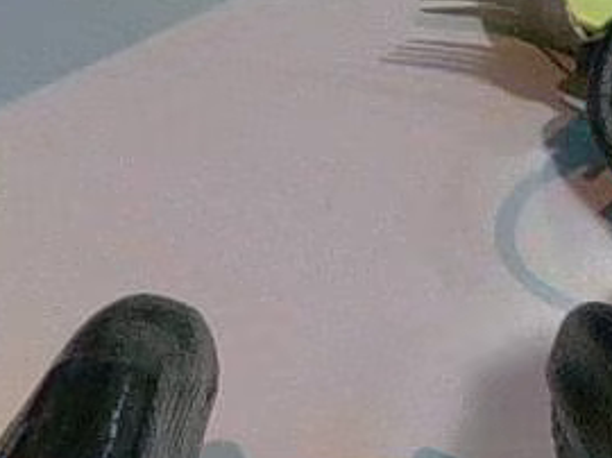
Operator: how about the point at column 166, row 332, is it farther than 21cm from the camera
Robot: No.
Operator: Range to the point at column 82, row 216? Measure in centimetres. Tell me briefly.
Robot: Looks like 28.3cm.
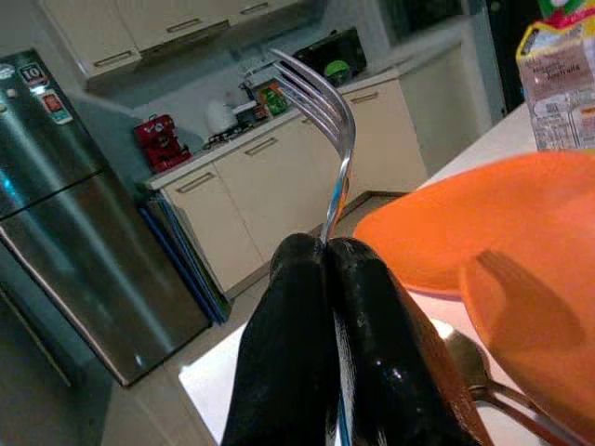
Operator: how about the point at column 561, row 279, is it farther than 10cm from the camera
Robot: Yes.
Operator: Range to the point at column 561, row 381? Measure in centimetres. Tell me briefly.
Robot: Looks like 16.0cm.
